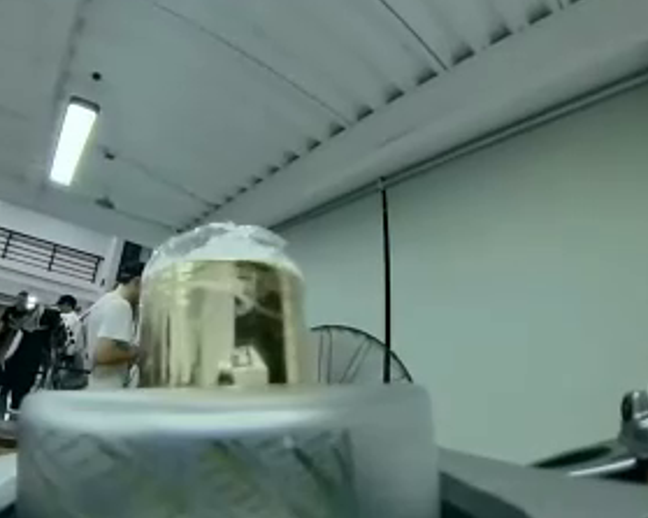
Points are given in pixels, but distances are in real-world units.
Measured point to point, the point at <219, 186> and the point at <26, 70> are 1.91 m apart.
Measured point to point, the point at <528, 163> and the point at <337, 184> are 1.22 m apart.
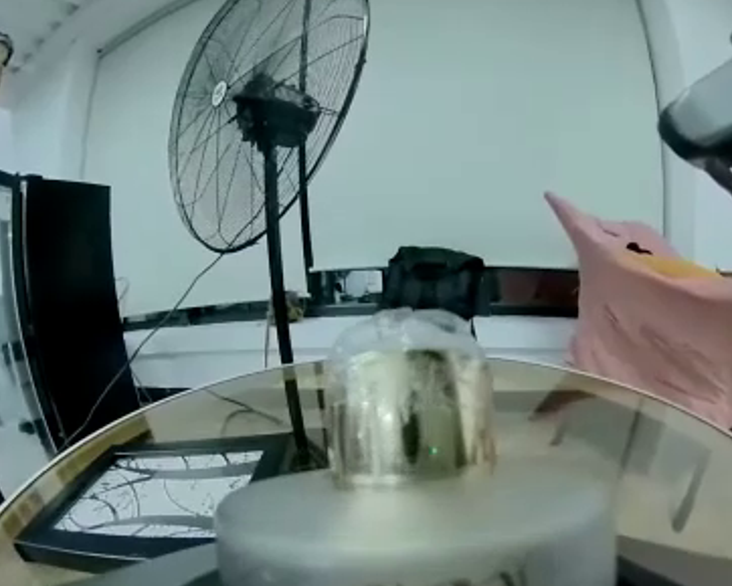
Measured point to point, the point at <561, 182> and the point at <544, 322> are 0.66 m apart.
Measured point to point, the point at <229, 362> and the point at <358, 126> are 1.24 m apart.
